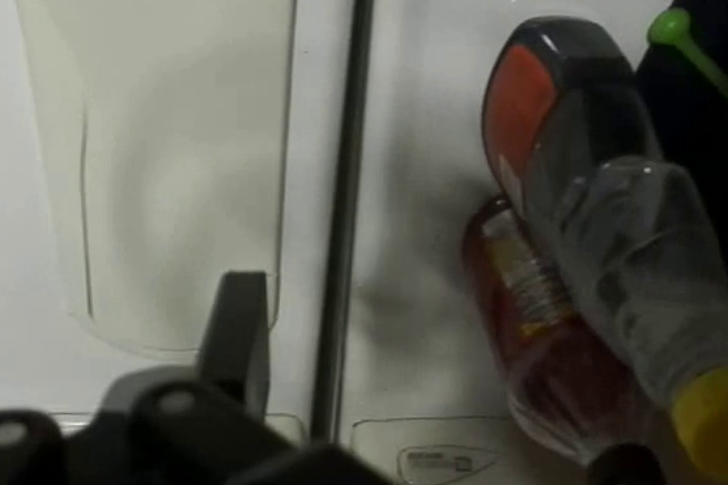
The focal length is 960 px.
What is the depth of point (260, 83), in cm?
49.2
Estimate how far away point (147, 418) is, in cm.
11.2
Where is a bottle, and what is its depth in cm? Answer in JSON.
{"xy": [605, 199], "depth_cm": 37.3}
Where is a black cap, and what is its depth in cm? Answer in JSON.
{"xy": [622, 473], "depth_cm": 39.5}
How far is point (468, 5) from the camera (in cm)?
48.6
